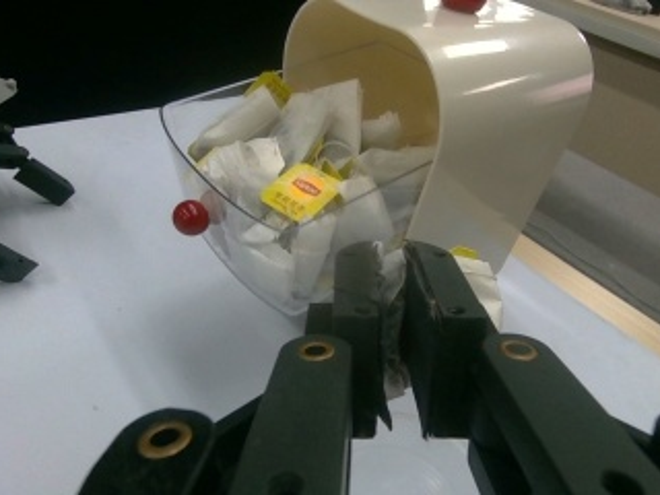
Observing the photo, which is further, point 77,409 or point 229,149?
point 77,409

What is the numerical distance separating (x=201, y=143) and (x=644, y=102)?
1.569 meters

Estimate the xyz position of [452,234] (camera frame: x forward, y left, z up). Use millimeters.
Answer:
(270, -75, 8)

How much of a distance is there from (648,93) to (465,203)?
147.5 centimetres

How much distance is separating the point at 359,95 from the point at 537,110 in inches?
3.89

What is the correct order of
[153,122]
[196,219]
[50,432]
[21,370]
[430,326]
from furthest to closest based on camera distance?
[153,122]
[21,370]
[50,432]
[196,219]
[430,326]

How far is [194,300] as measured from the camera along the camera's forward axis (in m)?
0.341

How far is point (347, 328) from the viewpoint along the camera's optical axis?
7.8 centimetres

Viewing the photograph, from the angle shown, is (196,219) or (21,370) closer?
(196,219)

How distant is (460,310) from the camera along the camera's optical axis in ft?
0.252

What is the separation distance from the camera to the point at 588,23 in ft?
4.499

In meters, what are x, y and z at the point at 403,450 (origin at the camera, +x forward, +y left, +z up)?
(0.273, -0.045, -0.125)

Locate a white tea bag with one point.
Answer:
(386, 310)

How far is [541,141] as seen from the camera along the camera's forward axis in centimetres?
26.9

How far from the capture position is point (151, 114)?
546 mm

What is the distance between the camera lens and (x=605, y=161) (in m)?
1.499

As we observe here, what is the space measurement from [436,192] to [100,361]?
0.767 ft

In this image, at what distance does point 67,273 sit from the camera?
343 millimetres
